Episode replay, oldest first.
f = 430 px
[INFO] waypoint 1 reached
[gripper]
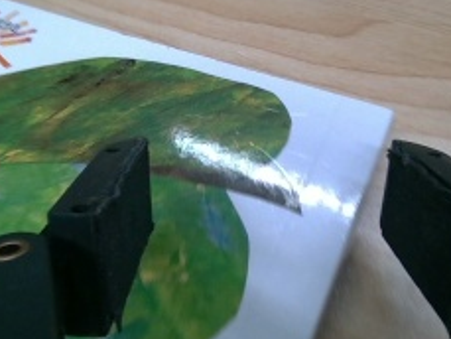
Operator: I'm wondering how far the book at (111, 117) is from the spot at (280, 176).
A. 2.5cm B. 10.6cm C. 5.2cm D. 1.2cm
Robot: C
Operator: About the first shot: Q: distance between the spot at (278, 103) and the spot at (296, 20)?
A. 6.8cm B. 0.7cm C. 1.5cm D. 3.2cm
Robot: A
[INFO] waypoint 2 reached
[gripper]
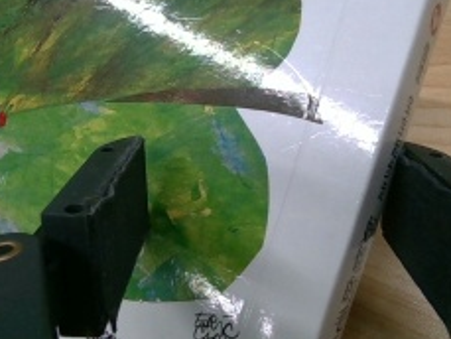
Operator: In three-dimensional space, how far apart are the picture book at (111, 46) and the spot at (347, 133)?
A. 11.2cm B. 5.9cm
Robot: B
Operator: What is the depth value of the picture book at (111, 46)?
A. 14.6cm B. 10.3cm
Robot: B
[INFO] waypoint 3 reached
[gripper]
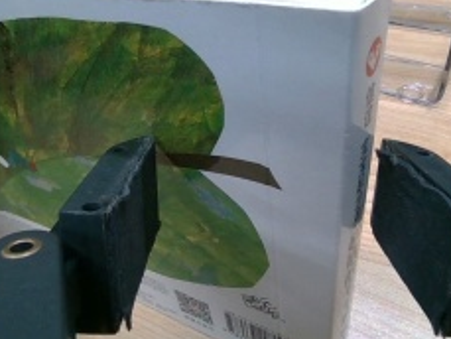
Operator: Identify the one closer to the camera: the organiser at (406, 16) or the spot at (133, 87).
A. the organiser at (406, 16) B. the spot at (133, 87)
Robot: B
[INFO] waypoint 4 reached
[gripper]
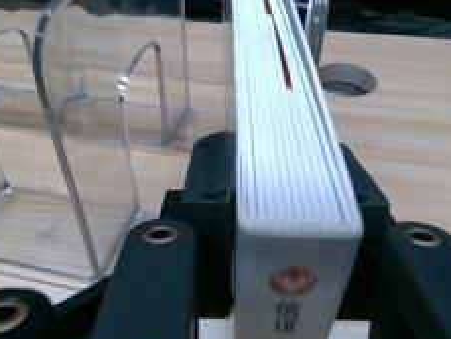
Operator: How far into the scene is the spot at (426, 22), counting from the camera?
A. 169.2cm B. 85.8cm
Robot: A
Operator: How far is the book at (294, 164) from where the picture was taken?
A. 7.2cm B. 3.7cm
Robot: A
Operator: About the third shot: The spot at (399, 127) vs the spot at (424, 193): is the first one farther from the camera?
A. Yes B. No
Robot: A
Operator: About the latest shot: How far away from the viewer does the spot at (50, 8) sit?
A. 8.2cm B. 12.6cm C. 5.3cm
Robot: B
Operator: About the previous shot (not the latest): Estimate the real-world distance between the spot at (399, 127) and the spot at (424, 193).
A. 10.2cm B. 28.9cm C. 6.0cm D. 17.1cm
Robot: D
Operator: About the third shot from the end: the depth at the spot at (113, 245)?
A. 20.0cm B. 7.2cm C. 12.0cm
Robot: B
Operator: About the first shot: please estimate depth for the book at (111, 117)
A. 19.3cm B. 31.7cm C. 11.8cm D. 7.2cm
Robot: C
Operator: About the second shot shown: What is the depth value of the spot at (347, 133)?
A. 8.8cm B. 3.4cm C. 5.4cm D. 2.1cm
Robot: A
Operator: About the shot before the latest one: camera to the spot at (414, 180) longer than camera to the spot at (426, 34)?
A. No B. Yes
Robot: A
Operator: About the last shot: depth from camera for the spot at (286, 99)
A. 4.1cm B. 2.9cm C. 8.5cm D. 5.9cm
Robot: C
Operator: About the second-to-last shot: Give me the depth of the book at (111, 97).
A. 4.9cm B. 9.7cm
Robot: B
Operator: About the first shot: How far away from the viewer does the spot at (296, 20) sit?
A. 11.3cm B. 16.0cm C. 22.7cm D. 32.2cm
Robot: B
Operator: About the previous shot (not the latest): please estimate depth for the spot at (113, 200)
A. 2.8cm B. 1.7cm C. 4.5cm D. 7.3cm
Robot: D
